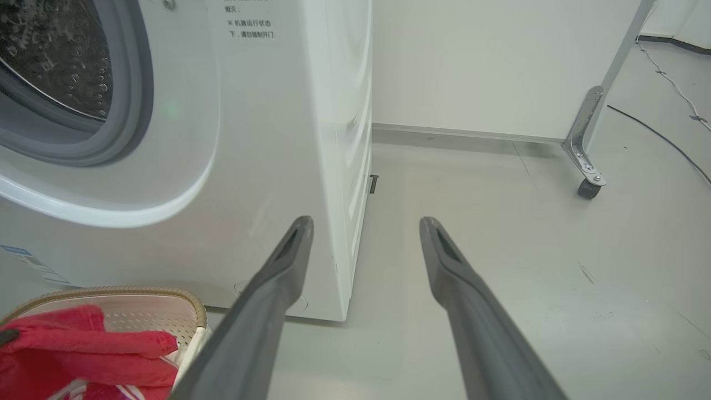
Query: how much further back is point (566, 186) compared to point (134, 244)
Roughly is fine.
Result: 38cm.
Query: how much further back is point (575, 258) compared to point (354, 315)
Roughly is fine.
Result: 8cm.
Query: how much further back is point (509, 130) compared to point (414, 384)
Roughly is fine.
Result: 38cm.
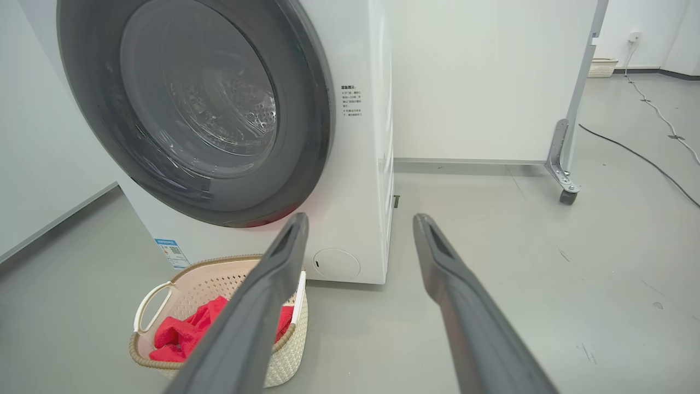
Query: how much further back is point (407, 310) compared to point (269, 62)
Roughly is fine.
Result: 23cm.
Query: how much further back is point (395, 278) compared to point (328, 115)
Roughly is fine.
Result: 29cm.
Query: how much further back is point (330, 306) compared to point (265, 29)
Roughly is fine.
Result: 28cm.
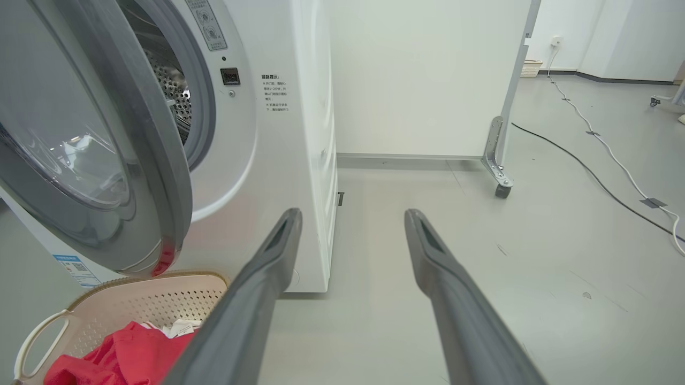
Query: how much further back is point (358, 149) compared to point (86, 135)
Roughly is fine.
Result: 60cm.
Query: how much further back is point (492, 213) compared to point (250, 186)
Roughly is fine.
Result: 41cm.
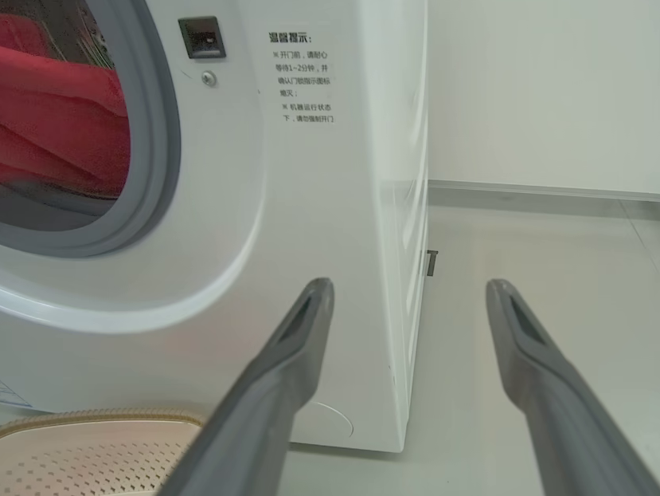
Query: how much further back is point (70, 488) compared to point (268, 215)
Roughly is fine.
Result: 20cm.
